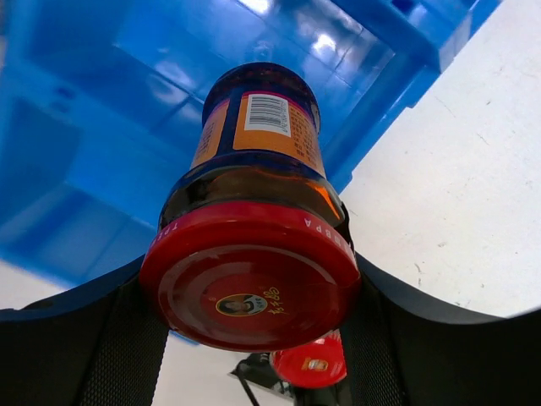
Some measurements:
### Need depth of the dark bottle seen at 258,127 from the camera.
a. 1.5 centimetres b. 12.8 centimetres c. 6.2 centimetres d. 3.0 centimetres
b

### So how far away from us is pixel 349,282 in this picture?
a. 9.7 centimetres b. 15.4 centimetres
a

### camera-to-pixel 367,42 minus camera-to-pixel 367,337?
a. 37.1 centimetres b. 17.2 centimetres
b

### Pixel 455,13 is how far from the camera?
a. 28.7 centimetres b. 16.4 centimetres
b

